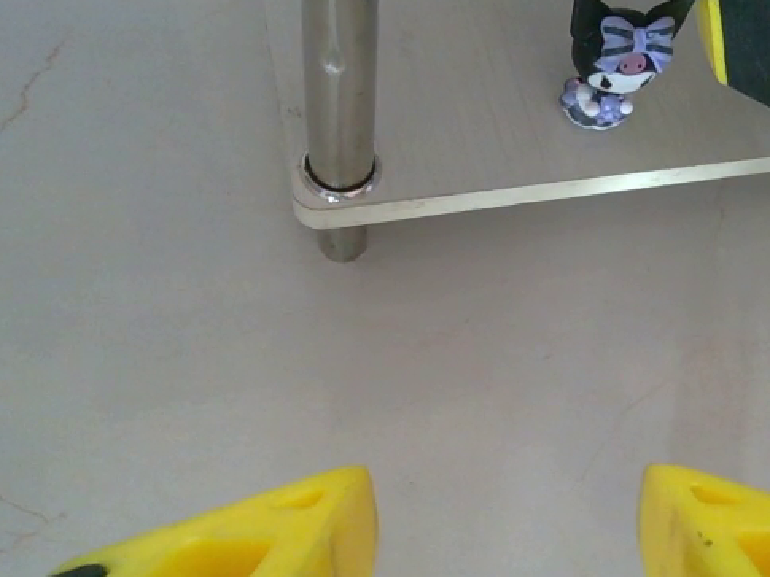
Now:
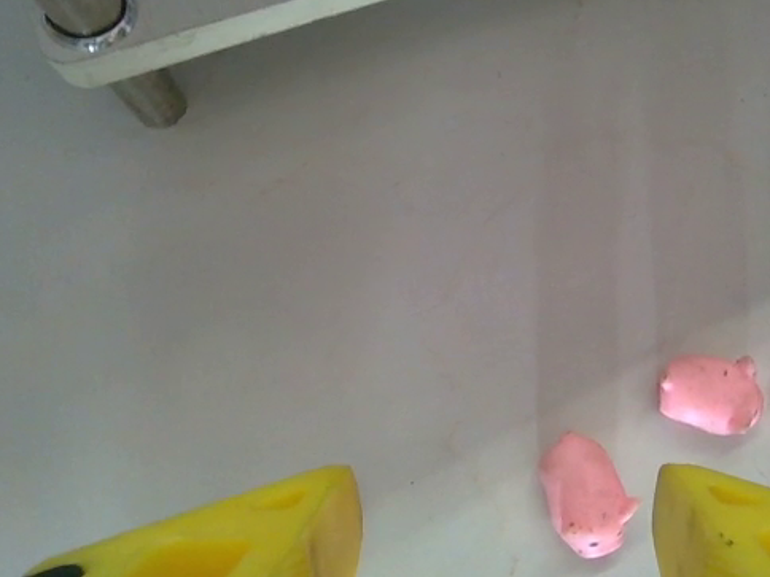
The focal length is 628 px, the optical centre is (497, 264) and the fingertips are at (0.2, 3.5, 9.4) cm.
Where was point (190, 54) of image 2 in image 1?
[410, 215]
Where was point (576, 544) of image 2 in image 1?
out of view
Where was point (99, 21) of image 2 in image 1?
[351, 180]
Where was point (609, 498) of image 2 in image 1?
out of view
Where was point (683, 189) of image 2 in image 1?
out of view
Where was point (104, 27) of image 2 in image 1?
[352, 185]
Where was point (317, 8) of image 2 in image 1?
[526, 195]
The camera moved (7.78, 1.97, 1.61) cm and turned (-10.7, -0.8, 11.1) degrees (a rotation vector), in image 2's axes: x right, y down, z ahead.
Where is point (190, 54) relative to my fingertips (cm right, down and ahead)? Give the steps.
In image 1: (410, 215)
Lens distortion: small
Corrected for the turn = (410, 215) rotated by (10.7, 0.8, -11.1) degrees = (397, 112)
Parallax in x = 397 - 190 = 207 px
Pixels from centre = 397 - 497 = -100 px
Depth = (focal length · move right - pixels from centre · move ahead) / parallax = (628 · 7.78 - (-100) · 1.61) / 207 = (4885.84 - (-161)) / 207 = 5046.84 / 207 = 24.4 cm
Right of the camera ≈ -12.1 cm
Down from the camera ≈ -8.3 cm
Offset = (right, down, depth) - fingertips = (-12.1, -8.3, 24.4) - (0.2, 3.5, 9.4) = (-12.3, -11.8, 15.0) cm
Between the fingers? no
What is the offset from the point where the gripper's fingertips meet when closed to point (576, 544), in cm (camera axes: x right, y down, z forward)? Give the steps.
In image 1: out of view, so can't triangulate
Depth ≈ 23.7 cm
Right of the camera = (x - centre x) · depth / focal length = (576 - 497) · 23.7 / 628 = 3.0 cm
Down from the camera = (y - centre y) · depth / focal length = (544 - 264) · 23.7 / 628 = 10.6 cm
Offset = (right, down, depth) - fingertips = (3.0, 10.6, 23.7) - (0.2, 3.5, 9.4) = (2.8, 7.1, 14.3) cm
Between the fingers? no
